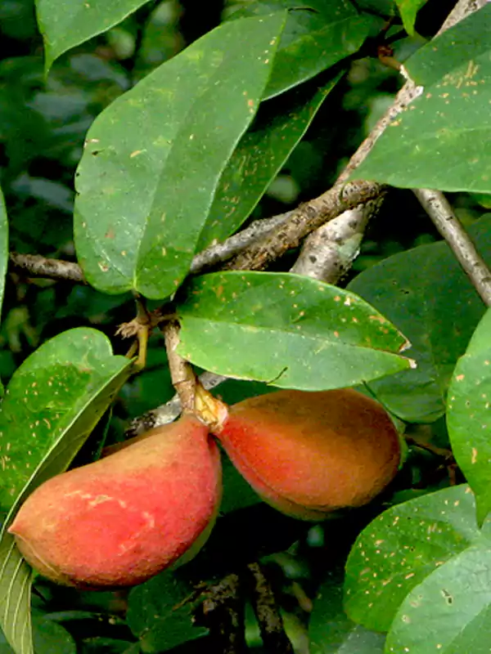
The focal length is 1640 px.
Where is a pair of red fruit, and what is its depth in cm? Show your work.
Position in the image: (186, 484)
Edges: (19, 546), (392, 425)
Size in pixels = √((392 - 19)² + (546 - 425)²) = 392 px
True size ≈ 14.0 cm
Distance = focal length × true size / size in pixels = 1640 × 14.0 / 392 = 58.6 cm
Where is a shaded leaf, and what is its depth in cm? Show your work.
Position in the image: (168, 159)
Edges: (96, 287), (246, 20)
Size in pixels = √((246 - 96)² + (287 - 20)²) = 306 px
True size ≈ 11.4 cm
Distance = focal length × true size / size in pixels = 1640 × 11.4 / 306 = 61.1 cm
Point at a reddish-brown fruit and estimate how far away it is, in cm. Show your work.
Position in the image: (125, 511)
Edges: (27, 560), (218, 460)
Size in pixels = √((218 - 27)² + (560 - 460)²) = 216 px
True size ≈ 7.5 cm
Distance = focal length × true size / size in pixels = 1640 × 7.5 / 216 = 56.9 cm
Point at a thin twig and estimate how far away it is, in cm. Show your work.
Position in the image: (195, 266)
Edges: (11, 271), (289, 217)
Size in pixels = √((289 - 11)² + (271 - 217)²) = 283 px
True size ≈ 12.8 cm
Distance = focal length × true size / size in pixels = 1640 × 12.8 / 283 = 74.2 cm
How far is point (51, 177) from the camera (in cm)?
92.7
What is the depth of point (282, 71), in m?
0.688
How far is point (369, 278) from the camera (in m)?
0.780
